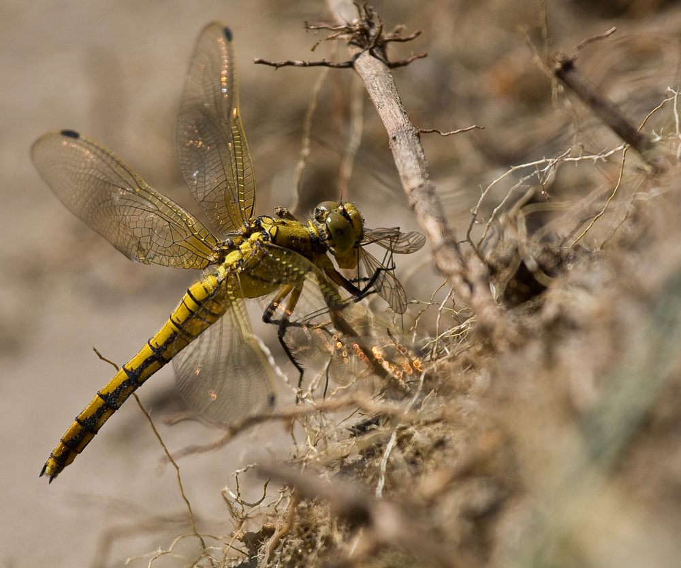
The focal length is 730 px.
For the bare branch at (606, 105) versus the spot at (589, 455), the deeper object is the bare branch at (606, 105).
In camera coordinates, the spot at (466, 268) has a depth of 8.4 cm.
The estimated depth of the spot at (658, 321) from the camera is 7.0 cm.
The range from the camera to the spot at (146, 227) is 12.6 cm.
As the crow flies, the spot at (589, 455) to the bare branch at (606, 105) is 4.7 cm.
